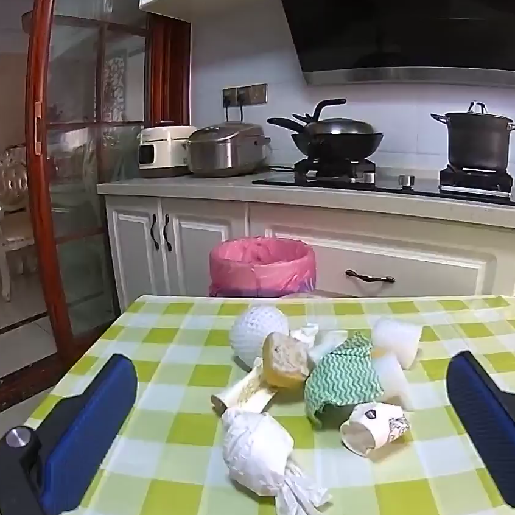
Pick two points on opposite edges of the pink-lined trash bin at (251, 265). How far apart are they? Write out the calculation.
Physical span: about 23.3 cm
Edge pixels: (210, 266), (315, 266)
Apparent span = 315 - 210 = 105 px
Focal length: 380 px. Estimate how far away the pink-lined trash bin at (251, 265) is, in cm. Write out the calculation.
Distance from the camera = focal length * physical span / apparent span = 380 * 23.3 / 105 = 84.3 cm
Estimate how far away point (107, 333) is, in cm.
61.3
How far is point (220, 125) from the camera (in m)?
1.395
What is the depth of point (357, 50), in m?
1.185
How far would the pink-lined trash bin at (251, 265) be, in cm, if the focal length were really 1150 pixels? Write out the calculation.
Distance from the camera = focal length * physical span / apparent span = 1150 * 23.3 / 105 = 255.2 cm
